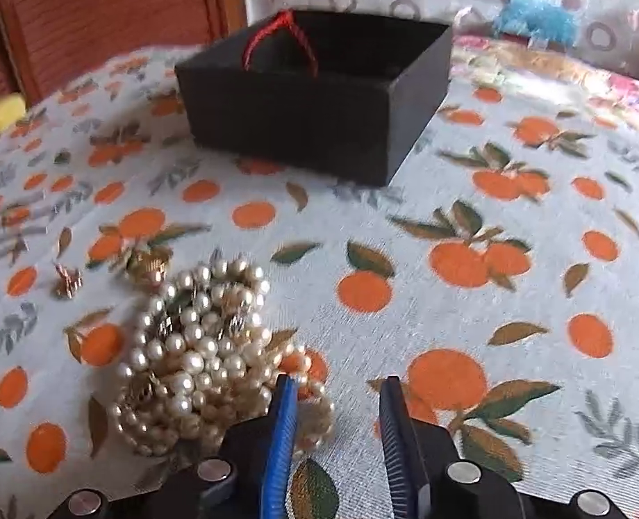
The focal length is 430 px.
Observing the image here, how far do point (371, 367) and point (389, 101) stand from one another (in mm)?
110

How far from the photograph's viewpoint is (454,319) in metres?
0.154

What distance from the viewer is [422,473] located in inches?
2.91

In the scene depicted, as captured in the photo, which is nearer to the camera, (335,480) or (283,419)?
(283,419)

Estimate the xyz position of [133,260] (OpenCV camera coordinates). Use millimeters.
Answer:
(-88, -1, 190)

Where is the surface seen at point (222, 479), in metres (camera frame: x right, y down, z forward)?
(-0.018, 0.040, 0.070)

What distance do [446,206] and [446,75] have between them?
0.383ft

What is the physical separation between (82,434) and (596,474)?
0.180 meters

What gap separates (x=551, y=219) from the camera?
0.621 ft

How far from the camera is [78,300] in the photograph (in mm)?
175

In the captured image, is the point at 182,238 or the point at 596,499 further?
the point at 182,238

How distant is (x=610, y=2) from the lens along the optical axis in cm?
130.1

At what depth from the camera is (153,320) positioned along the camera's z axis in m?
0.156

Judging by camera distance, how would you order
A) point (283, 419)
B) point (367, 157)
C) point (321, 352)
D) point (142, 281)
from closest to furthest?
point (283, 419) → point (321, 352) → point (142, 281) → point (367, 157)

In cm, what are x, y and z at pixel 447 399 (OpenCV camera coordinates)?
(4.2, 4.6, 13.2)

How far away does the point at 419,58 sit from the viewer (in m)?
0.193

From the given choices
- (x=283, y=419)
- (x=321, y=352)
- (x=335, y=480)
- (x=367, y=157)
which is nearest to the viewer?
(x=283, y=419)

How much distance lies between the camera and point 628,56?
140.0cm

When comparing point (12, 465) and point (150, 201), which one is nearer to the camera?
point (12, 465)

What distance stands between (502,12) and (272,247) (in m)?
2.017

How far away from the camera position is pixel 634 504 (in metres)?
0.095

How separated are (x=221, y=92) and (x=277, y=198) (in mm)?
67

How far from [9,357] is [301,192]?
16.4cm
